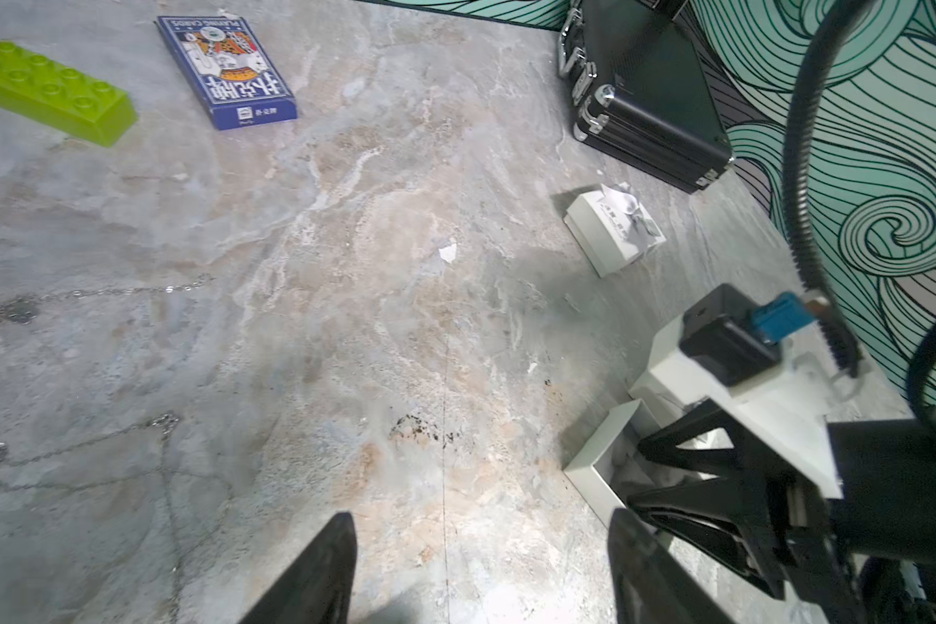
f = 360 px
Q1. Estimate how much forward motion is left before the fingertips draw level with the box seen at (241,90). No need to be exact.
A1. 25cm

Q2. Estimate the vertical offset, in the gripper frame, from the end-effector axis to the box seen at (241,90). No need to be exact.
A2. up by 11cm

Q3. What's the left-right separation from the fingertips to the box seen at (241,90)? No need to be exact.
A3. left by 18cm

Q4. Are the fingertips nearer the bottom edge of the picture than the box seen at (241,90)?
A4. yes

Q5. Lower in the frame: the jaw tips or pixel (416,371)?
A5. the jaw tips

